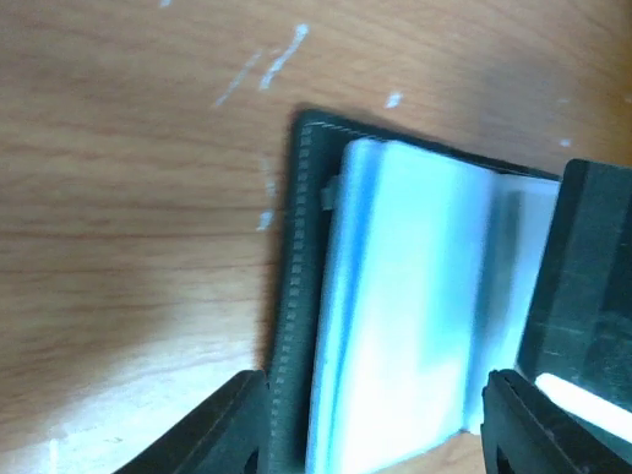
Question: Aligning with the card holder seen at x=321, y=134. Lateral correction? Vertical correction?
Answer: Move the gripper 1.4 cm left and 4.0 cm up.

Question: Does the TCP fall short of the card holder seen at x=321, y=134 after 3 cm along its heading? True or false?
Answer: True

